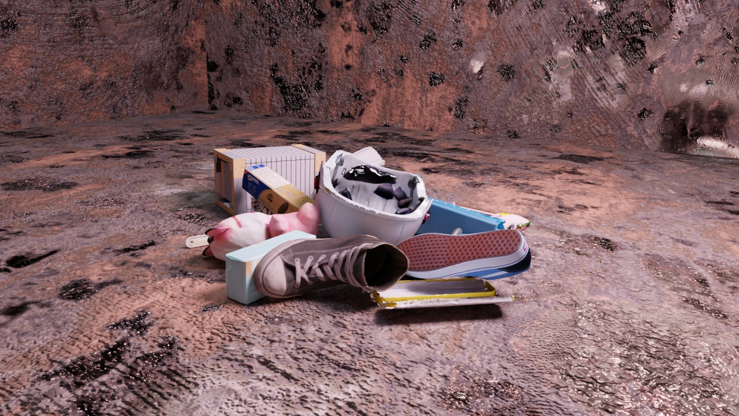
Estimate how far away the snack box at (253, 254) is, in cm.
89.7
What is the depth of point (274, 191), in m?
1.136
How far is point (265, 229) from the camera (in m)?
0.958
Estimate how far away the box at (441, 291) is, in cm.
85.5
